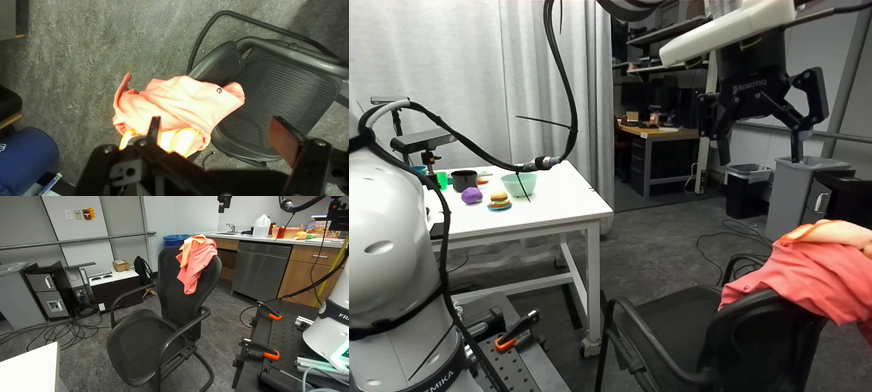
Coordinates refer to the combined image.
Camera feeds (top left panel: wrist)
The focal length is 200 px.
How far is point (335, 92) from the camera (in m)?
0.823
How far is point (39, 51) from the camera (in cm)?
154.7
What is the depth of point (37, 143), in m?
1.873
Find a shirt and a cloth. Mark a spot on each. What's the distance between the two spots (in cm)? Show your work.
Shirt: at (185, 103), depth ≈ 36.1 cm
Cloth: at (184, 141), depth ≈ 35.2 cm
Gap in the image plane ≈ 6.8 cm
Depth gap = 36.1 - 35.2 = 0.9 cm
Total distance = √(gap in the image plane² + depth gap²) = √(6.8² + 0.9²) = 6.9 cm
